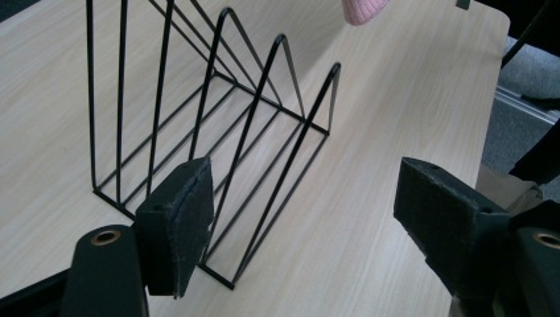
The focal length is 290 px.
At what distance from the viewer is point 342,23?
0.430m

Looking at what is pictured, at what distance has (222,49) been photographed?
380mm

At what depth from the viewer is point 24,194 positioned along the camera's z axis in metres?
0.268

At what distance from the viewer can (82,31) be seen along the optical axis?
14.72 inches

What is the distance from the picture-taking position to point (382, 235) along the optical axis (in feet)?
0.930

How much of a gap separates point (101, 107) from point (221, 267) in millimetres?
225

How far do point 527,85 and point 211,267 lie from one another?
5.515 ft

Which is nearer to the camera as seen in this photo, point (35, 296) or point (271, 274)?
point (35, 296)

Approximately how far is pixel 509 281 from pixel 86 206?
1.016 feet

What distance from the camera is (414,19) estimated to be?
45.5 centimetres

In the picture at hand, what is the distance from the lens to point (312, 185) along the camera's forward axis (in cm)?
30.1

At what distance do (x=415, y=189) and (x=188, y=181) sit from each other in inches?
2.65

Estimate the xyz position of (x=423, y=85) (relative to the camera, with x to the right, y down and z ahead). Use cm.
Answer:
(19.4, -10.0, 38.7)

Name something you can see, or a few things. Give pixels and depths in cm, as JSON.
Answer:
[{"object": "rack", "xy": [218, 111], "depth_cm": 33.3}]

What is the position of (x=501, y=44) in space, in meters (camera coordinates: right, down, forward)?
(0.350, -0.181, 0.450)

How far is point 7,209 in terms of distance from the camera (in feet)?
0.854

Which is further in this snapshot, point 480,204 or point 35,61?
point 35,61

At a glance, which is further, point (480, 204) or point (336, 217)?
point (336, 217)
